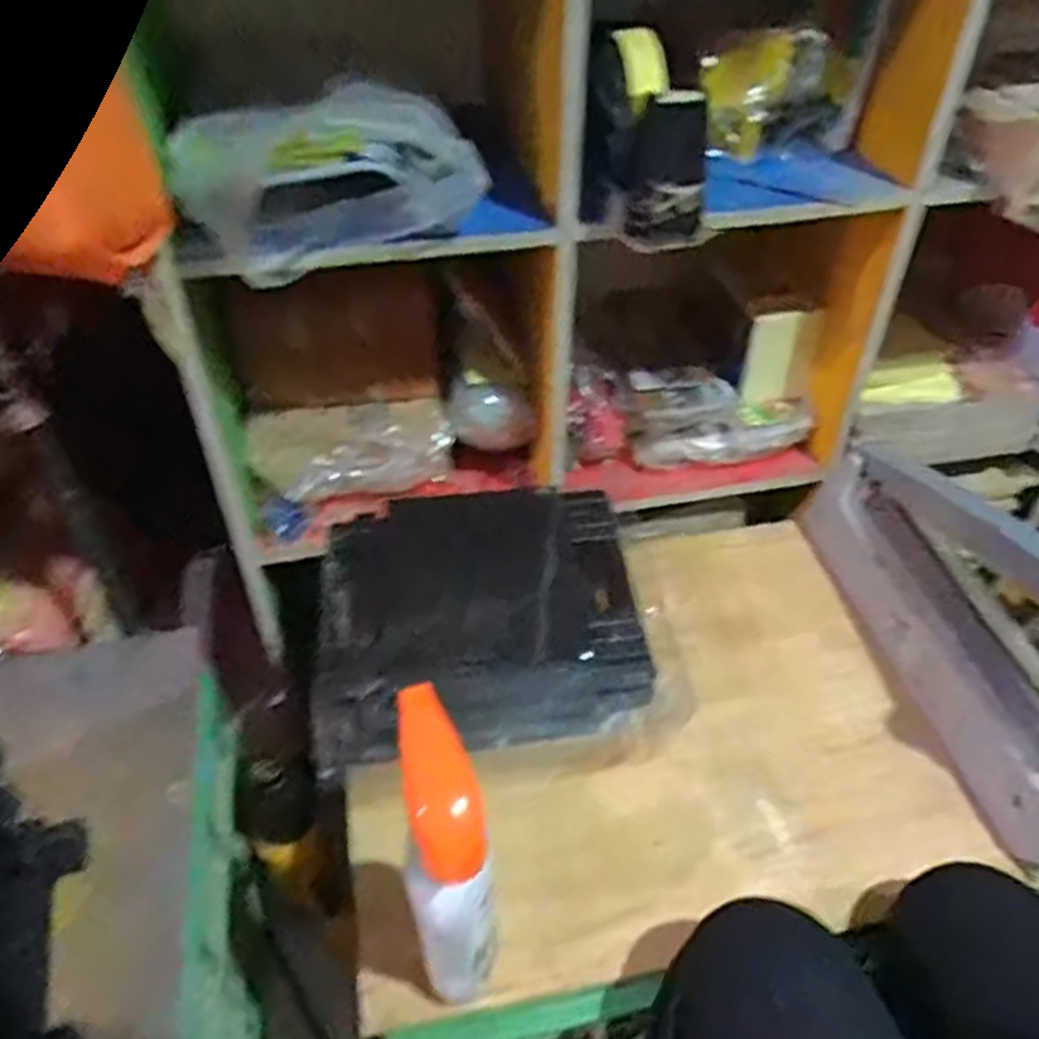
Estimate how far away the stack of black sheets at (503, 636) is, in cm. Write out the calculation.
Edges: (314, 664), (655, 664)
Physical size ≈ 28.3 cm
Size in pixels = 655 - 314 = 341 px
Focal length ≈ 860 px
Distance from the camera = focal length * physical size / size in pixels = 860 * 28.3 / 341 = 71.4 cm
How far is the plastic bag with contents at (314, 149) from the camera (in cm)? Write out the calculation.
Edges: (177, 253), (490, 174)
Physical size ≈ 22.7 cm
Size in pixels = sqrt((490 - 177)^2 + (253 - 174)^2) = 323 px
Distance from the camera = focal length * physical size / size in pixels = 860 * 22.7 / 323 = 60.4 cm
